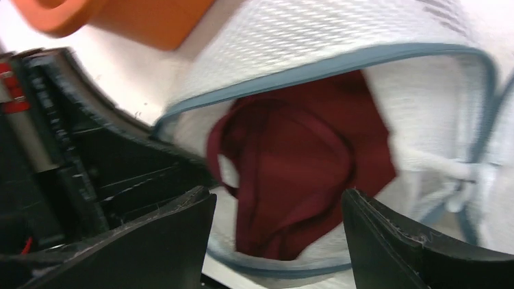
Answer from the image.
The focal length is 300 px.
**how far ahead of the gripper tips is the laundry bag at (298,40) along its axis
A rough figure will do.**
Approx. 4 cm.

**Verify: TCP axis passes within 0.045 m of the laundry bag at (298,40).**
no

